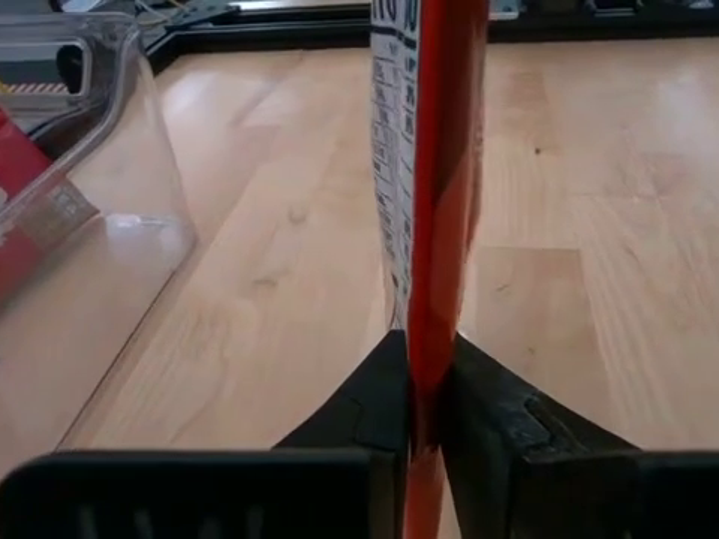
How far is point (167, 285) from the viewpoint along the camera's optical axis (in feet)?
0.795

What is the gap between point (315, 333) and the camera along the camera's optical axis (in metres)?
0.209

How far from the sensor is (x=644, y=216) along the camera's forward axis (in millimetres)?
240

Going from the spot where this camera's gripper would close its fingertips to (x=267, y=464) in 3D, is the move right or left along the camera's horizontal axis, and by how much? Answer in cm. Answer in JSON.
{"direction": "left", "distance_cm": 2.1}

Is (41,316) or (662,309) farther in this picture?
(41,316)

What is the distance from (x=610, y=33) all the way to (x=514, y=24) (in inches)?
3.24

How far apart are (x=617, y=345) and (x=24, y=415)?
0.235m

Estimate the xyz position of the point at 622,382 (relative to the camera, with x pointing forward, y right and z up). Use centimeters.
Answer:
(17.3, 9.7, -4.2)

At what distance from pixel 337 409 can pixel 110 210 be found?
0.277m

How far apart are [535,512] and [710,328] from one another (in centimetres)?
17.9

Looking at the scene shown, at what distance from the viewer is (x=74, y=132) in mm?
265

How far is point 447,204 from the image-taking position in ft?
0.214

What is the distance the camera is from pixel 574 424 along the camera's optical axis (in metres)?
0.063

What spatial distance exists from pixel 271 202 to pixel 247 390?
129mm

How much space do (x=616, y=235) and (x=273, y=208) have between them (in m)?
0.183

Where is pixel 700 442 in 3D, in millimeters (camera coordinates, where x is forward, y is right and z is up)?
(154, 113, -57)

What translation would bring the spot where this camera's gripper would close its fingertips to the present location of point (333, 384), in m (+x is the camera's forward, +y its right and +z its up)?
(0.080, -0.024, -0.024)

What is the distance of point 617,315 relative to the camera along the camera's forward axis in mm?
196

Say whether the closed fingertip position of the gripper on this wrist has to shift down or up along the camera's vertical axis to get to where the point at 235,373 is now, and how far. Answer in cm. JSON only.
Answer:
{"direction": "down", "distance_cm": 2.2}

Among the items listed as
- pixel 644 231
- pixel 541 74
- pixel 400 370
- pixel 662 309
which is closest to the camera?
pixel 400 370

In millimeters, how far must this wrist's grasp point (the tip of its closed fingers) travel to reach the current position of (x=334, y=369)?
90

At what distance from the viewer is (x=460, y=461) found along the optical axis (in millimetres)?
81

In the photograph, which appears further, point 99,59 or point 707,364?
point 99,59

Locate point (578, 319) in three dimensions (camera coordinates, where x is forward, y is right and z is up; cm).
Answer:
(19.7, 9.1, -2.1)

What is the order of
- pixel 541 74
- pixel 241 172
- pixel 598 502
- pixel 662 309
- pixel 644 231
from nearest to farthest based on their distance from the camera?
1. pixel 598 502
2. pixel 662 309
3. pixel 644 231
4. pixel 241 172
5. pixel 541 74

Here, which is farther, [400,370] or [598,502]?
[400,370]

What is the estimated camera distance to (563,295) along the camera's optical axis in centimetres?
20.7
